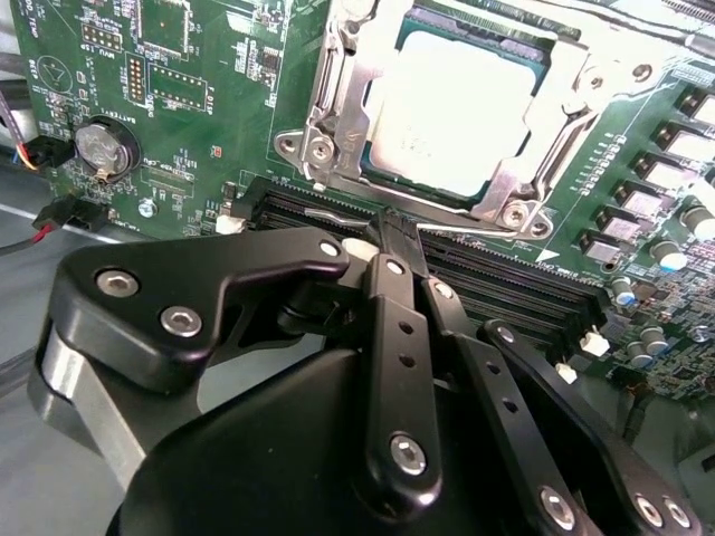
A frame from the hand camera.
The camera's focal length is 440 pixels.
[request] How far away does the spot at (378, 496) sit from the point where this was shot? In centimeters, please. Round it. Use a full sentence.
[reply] The z-distance from the camera to the spot at (378, 496) is 6 cm.
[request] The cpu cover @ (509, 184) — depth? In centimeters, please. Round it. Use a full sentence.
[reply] The distance between the lens and the cpu cover @ (509, 184) is 14 cm.
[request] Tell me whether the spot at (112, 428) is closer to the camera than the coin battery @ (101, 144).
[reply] Yes
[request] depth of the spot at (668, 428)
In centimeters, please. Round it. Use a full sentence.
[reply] The distance between the lens and the spot at (668, 428) is 19 cm.
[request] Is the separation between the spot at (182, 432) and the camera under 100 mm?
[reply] Yes
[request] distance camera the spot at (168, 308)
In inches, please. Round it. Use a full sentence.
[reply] In camera coordinates, the spot at (168, 308) has a depth of 3 in.
